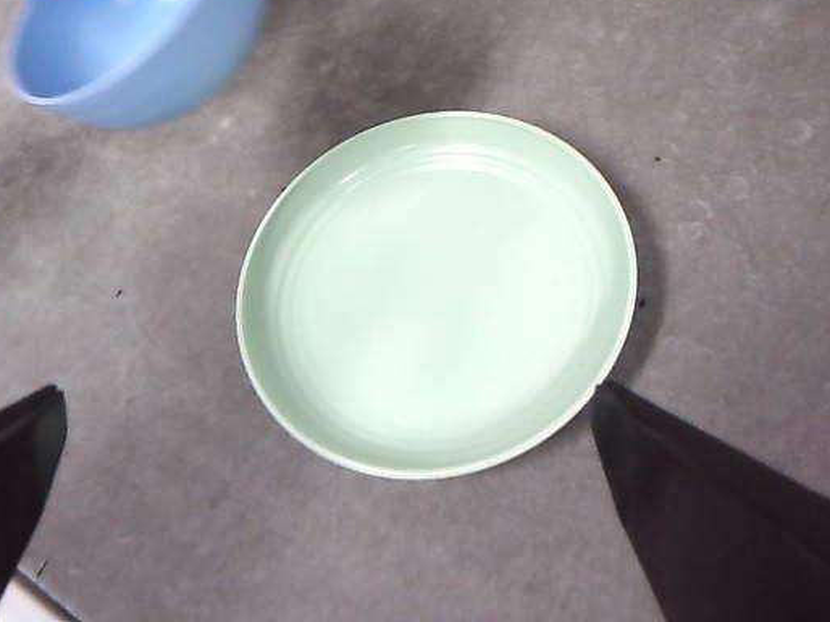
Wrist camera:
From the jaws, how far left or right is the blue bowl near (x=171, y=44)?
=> 68 mm to the left
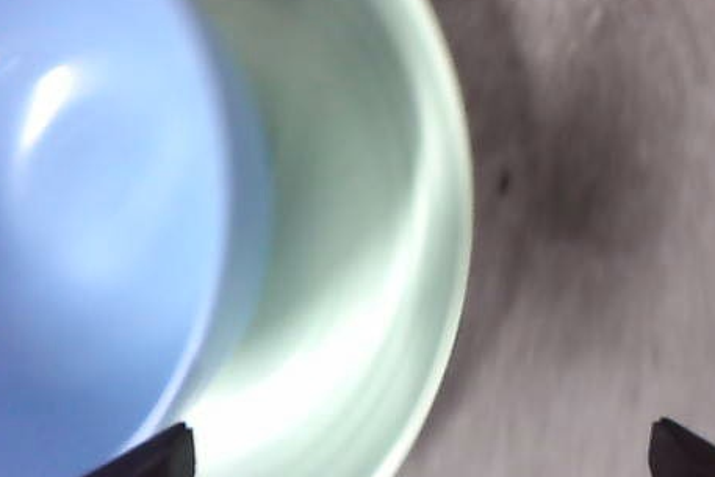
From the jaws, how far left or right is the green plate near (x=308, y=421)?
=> 31 mm to the left
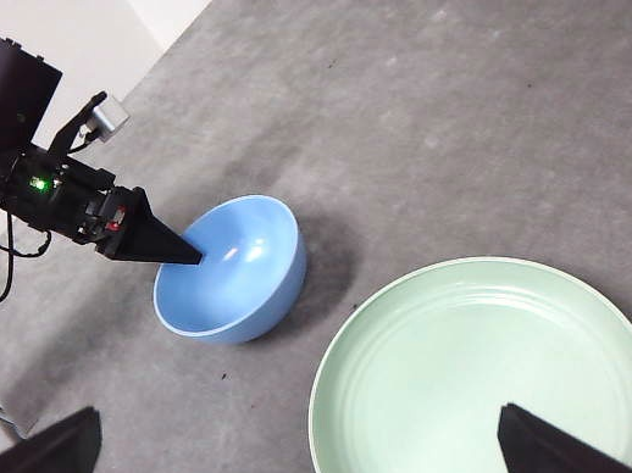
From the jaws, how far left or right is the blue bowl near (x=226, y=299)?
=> 65 mm to the left
